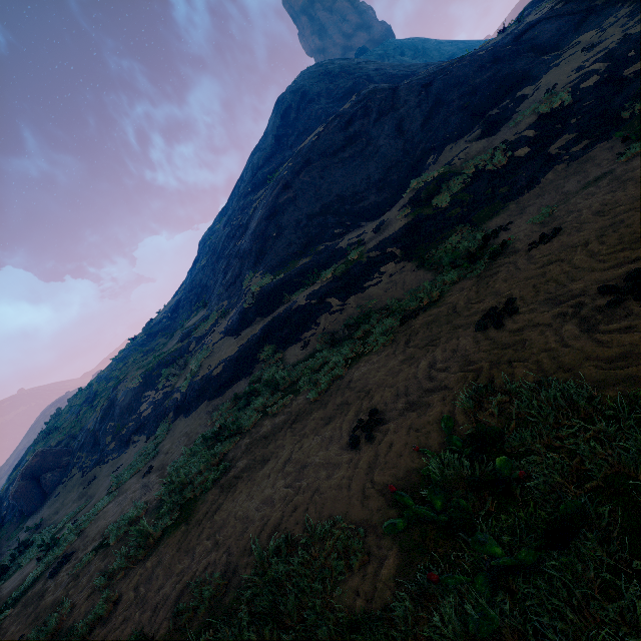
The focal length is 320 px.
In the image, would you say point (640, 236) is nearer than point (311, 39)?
Yes

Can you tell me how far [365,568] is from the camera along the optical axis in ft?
8.57

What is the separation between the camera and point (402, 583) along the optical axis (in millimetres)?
2322

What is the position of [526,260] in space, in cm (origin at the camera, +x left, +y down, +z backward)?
(-391, -113, -609)

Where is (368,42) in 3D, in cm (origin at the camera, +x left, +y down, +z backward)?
(-1077, -6293, -7256)

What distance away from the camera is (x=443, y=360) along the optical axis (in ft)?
15.7

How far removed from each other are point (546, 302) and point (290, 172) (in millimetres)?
20852

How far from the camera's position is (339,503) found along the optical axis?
11.5 ft

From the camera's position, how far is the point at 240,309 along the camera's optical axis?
56.3 ft

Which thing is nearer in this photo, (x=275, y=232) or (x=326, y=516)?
(x=326, y=516)

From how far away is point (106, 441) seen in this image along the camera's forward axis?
19047mm

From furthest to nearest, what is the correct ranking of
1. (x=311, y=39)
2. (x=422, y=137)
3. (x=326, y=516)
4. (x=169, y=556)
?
(x=311, y=39), (x=422, y=137), (x=169, y=556), (x=326, y=516)

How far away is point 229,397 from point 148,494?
441 cm

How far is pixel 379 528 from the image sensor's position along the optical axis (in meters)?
2.86

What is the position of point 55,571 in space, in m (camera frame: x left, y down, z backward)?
(6.52, 6.18, -7.89)

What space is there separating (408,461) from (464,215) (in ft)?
32.9

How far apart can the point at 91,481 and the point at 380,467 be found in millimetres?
19207

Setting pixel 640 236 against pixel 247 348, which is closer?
pixel 640 236

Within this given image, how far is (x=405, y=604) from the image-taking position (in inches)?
84.0

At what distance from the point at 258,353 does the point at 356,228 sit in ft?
27.2

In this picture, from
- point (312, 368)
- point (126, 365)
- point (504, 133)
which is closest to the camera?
point (312, 368)

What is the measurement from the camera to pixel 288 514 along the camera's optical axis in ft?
12.7

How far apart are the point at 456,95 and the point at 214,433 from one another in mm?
20070
